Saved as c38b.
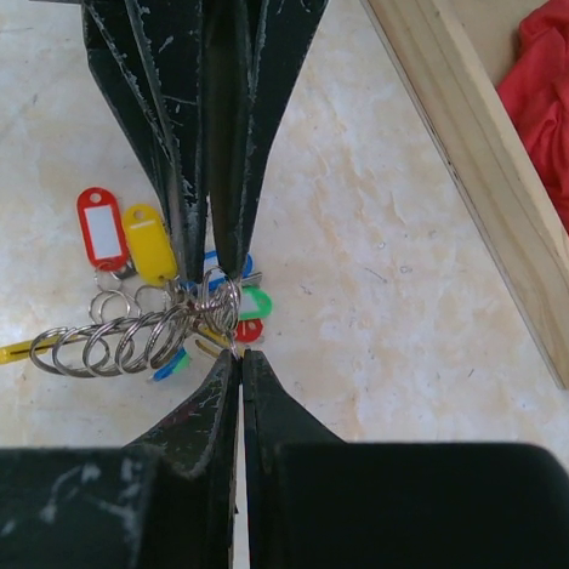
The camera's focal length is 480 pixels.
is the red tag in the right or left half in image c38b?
Left
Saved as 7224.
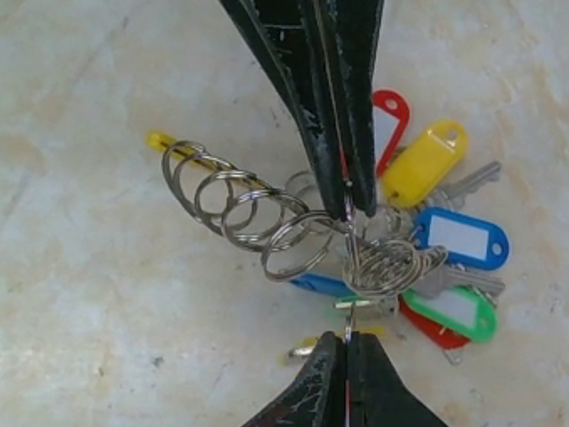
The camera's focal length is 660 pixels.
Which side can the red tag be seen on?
Right
